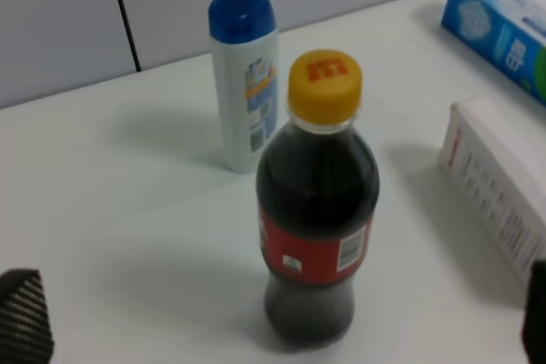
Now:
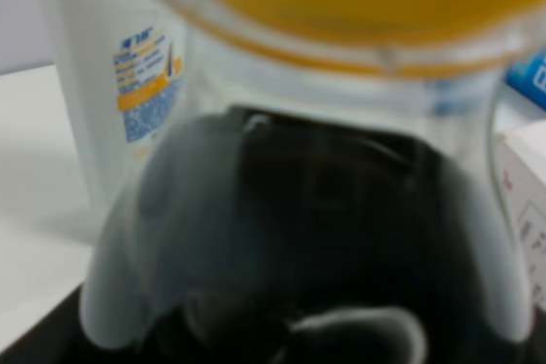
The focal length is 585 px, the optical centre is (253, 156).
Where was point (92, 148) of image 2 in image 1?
[229, 115]
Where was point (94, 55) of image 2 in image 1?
[235, 72]
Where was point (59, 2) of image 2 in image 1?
[221, 50]
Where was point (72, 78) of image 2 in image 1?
[223, 82]
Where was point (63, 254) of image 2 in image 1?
[208, 173]
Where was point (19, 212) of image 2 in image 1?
[181, 150]
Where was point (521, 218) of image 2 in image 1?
[466, 151]
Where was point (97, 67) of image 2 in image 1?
[236, 77]
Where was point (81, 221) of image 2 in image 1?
[216, 155]
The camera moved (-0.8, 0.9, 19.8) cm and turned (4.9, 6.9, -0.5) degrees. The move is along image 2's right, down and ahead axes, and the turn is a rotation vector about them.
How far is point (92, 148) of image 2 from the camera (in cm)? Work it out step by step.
Match in image 1: (229, 115)
Lens distortion: small
Corrected for the turn = (229, 115) rotated by (-4.9, -6.9, 0.5) degrees = (158, 164)
Parallax in x = 158 − 92 = 66 px
Pixels from centre = 158 − 253 = -95 px
Depth = (focal length × move right − pixels from centre × move ahead) / parallax = (585 × (-0.8) − (-95) × 19.8) / 66 = (-468 − (-1881)) / 66 = 1413 / 66 = 21.4 cm
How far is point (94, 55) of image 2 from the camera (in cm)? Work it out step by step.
Match in image 1: (235, 72)
Lens distortion: small
Corrected for the turn = (235, 72) rotated by (-4.9, -6.9, 0.5) degrees = (165, 122)
Parallax in x = 165 − 94 = 71 px
Pixels from centre = 165 − 253 = -88 px
Depth = (focal length × move right − pixels from centre × move ahead) / parallax = (585 × (-0.8) − (-88) × 19.8) / 71 = (-468 − (-1742.4)) / 71 = 1274.4 / 71 = 17.9 cm
